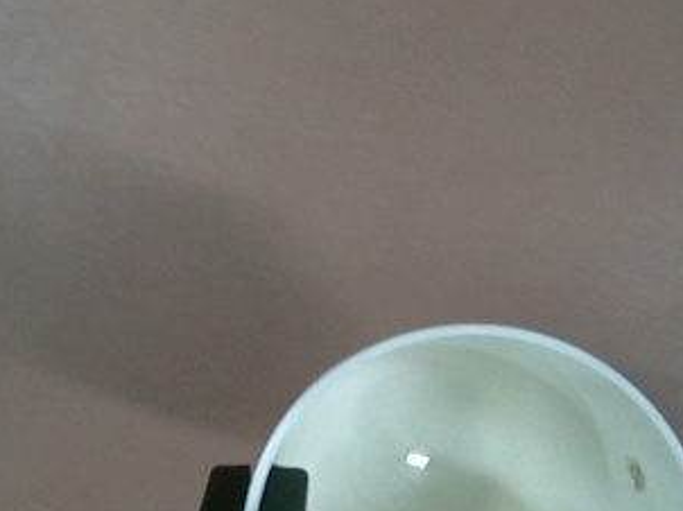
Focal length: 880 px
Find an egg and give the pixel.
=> egg not visible
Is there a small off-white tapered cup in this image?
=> yes
